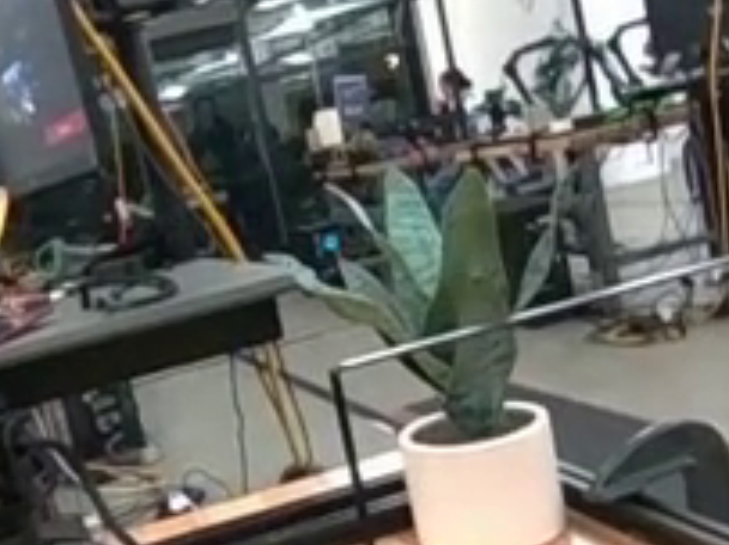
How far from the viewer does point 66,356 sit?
44.70 inches

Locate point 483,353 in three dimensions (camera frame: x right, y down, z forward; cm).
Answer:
(6.9, 5.1, 73.0)

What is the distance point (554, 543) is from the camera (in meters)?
0.740

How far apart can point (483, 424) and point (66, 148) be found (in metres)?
0.698

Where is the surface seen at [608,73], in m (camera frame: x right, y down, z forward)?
(0.923, -0.764, 4.877)

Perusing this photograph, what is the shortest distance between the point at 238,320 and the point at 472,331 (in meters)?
0.531

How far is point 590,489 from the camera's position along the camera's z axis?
75.6cm

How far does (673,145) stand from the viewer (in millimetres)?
4614

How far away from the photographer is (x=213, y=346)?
118.3 cm

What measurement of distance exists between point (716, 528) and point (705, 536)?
0.012m

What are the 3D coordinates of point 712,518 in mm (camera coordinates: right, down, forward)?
(210, 153, 746)

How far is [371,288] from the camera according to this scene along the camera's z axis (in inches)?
29.85

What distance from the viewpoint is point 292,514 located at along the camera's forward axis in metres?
0.848

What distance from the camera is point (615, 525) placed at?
2.449ft

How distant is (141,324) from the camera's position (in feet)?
3.791
